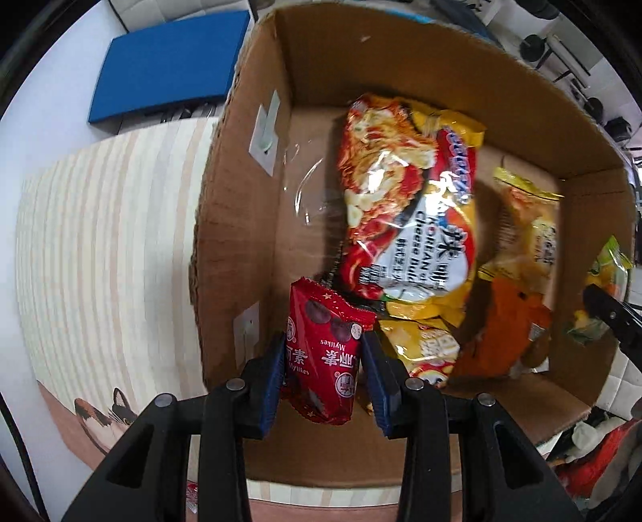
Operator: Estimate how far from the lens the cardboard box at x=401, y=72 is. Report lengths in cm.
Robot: 11.6 centimeters.
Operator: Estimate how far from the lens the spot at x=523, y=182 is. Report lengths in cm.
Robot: 14.3 centimeters.
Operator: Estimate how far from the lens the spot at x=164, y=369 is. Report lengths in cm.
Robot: 19.3 centimeters.
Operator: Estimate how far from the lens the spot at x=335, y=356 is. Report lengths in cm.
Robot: 9.6 centimeters.
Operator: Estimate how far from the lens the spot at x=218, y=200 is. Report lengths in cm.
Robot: 8.5 centimeters.
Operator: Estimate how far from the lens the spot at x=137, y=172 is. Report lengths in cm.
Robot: 17.9 centimeters.
